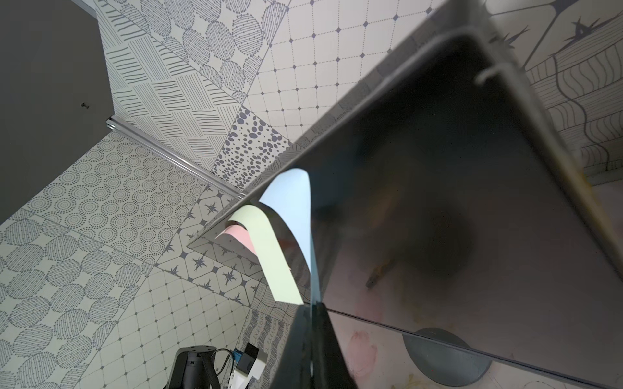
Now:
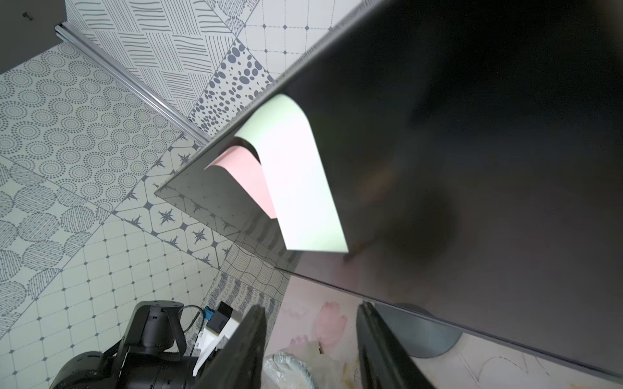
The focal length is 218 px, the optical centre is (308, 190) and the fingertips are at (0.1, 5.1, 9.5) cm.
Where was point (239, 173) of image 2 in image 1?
[243, 240]
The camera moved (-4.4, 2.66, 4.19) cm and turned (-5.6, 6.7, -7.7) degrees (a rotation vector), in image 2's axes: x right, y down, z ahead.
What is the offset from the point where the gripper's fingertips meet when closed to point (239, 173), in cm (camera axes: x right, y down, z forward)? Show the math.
Match in image 1: (243, 240)
Lens distortion: small, but non-square pixels can throw off triangulation
Depth by eye ~ 17.2 cm
Right of the camera ~ -5.5 cm
Down from the camera ~ -1.2 cm
Offset = (right, down, depth) - fingertips = (-5.5, -1.2, 17.2) - (0.1, 5.1, 9.5) = (-5.6, -6.3, 7.7) cm
Would closing now pinch that exact spot? no
